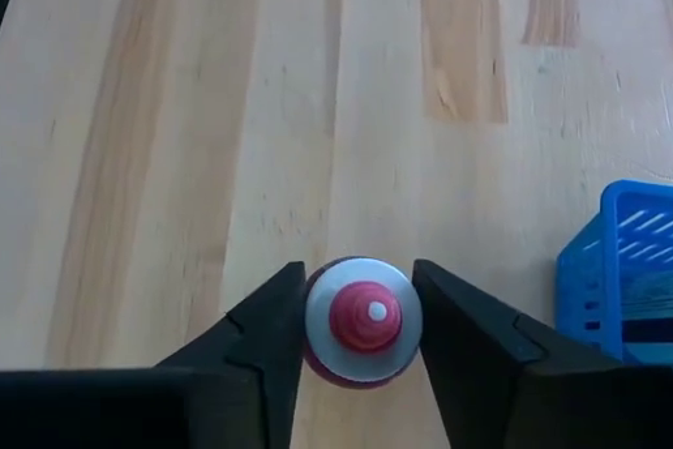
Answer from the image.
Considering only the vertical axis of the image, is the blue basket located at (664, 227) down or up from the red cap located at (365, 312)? Up
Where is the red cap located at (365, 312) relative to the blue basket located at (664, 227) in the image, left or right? Left
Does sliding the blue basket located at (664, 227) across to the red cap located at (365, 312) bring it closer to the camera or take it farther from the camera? Closer
